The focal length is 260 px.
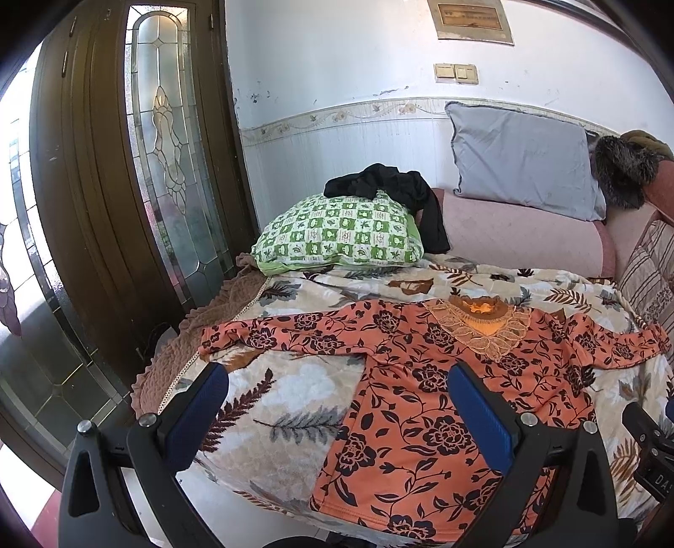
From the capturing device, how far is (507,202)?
2.358 feet

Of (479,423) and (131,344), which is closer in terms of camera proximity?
(479,423)

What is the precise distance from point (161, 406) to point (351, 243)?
0.644 m

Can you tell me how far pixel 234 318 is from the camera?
664 millimetres

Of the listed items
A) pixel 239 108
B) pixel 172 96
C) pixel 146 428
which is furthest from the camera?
pixel 239 108

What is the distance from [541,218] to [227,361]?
3.320ft

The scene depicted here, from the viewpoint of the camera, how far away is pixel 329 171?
3.654ft

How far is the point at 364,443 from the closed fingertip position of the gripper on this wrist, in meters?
0.284

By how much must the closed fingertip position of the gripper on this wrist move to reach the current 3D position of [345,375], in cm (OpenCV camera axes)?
(1.7, 12.3, 33.1)

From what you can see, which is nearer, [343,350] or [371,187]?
[343,350]

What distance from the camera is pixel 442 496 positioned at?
24.3 cm

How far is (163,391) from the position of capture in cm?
45.1

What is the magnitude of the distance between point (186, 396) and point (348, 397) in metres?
0.376

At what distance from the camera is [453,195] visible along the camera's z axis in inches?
32.79

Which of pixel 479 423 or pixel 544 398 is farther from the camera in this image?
pixel 544 398

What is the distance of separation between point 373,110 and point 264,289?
33.12 inches

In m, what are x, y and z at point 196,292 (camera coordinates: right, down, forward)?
(-0.638, 0.010, 1.063)

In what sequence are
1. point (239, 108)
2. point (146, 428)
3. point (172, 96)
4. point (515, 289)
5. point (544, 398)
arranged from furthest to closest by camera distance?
1. point (239, 108)
2. point (172, 96)
3. point (515, 289)
4. point (544, 398)
5. point (146, 428)

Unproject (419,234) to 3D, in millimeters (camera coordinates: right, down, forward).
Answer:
(268, -180, 789)

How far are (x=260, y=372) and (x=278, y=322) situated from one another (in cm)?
16.0

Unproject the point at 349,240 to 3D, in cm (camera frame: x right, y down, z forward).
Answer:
(3.8, -14.0, 72.3)

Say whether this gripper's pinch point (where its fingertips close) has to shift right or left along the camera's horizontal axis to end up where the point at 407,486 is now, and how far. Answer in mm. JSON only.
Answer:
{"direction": "right", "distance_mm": 98}

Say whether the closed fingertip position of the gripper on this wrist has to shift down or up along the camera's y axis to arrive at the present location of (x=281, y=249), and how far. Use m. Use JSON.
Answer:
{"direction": "up", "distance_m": 0.156}

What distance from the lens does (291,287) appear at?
2.508ft

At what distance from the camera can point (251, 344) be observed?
54.7 cm

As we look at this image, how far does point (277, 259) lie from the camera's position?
0.769 meters

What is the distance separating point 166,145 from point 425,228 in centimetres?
104.9
